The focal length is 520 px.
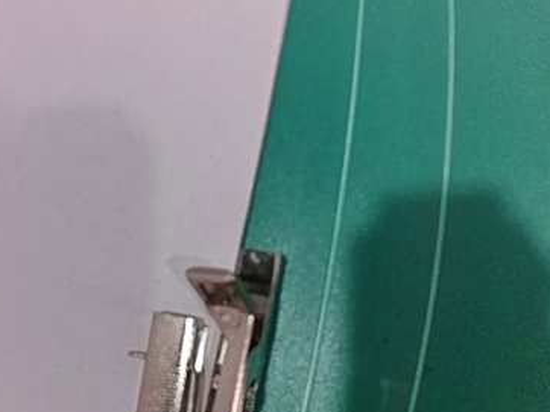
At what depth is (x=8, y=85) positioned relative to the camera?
0.115 m

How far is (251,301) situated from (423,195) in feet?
0.118

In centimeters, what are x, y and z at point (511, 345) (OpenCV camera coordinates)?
(4.3, 2.3, 8.4)

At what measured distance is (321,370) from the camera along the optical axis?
87mm

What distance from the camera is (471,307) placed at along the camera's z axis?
0.280 ft

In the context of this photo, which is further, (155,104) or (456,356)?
(155,104)

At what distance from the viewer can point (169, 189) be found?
98 millimetres

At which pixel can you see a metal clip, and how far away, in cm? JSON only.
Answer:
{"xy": [198, 386], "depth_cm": 8.6}

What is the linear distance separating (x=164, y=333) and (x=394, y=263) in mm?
42

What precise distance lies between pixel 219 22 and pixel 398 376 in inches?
3.15

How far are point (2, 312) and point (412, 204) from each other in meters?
0.088

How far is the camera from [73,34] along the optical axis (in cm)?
11.6

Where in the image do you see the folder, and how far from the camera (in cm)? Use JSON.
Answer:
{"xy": [502, 204], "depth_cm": 8.9}

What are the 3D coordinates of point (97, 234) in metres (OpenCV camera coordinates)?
(-0.035, 0.006, 0.099)

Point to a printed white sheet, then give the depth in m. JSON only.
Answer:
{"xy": [15, 204], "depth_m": 0.105}

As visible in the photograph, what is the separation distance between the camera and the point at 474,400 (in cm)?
8.2

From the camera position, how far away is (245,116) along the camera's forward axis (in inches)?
3.91

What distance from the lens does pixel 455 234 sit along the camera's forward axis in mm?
89
